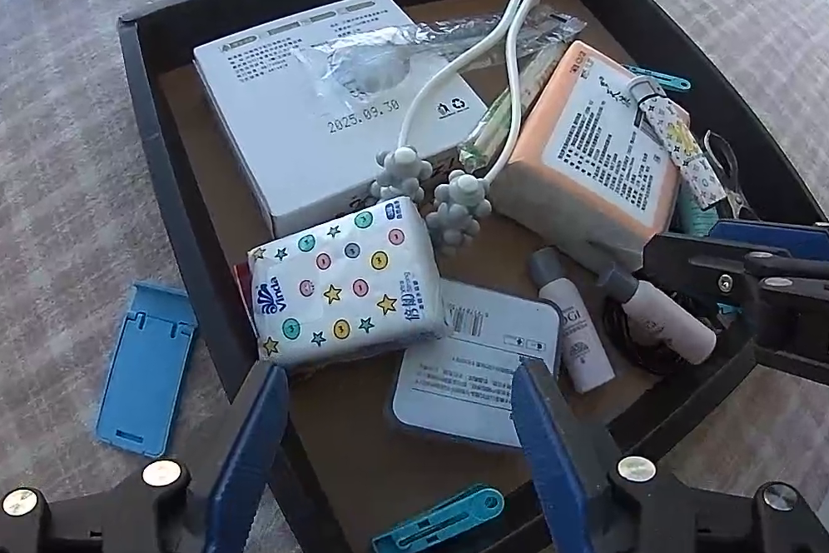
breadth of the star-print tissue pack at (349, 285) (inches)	2
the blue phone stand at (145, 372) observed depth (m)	0.20
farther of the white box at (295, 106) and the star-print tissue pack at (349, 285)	white box
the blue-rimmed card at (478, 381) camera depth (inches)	8
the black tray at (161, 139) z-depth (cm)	20
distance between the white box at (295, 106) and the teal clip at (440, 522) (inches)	8
